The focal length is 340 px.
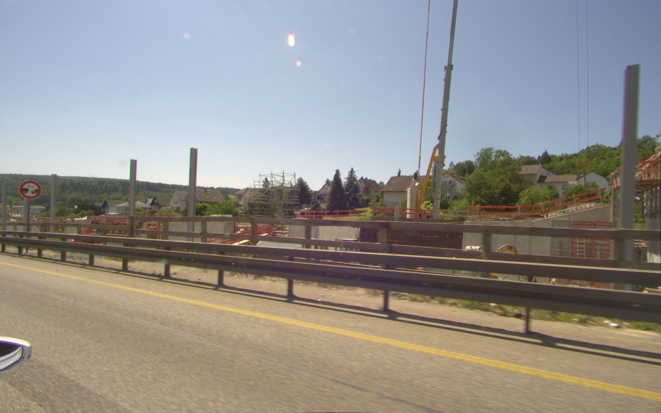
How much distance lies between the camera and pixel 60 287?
7.10m

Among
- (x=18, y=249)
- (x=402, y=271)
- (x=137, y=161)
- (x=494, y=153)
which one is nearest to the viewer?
(x=402, y=271)

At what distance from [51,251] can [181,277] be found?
9700mm

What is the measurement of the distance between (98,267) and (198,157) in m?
6.66

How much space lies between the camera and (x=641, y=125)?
7.10 metres

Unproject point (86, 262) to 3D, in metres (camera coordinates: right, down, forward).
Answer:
(-7.80, 1.51, 10.76)

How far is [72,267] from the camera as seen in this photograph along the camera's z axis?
32.2 feet

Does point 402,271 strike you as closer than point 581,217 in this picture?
Yes

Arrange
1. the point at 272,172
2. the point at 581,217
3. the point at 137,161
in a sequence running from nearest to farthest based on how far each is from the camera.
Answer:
the point at 137,161
the point at 581,217
the point at 272,172

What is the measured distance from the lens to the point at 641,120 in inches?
279

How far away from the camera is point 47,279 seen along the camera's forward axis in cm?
806

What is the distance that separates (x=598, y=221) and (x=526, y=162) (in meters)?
57.8

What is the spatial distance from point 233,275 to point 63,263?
632 cm

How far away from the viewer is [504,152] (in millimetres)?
77210

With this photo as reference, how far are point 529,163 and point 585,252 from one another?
5929 centimetres

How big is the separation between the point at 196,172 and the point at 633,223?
15075 mm

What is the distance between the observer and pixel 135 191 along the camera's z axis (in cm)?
1797

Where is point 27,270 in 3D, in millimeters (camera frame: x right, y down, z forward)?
(-8441, 1538, 9384)

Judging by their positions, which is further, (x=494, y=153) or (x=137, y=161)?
(x=494, y=153)

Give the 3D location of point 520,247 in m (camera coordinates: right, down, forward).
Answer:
(14.70, 2.64, 26.28)

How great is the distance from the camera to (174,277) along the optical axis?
27.4 ft

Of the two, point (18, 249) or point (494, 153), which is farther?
point (494, 153)

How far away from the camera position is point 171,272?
8.89 metres
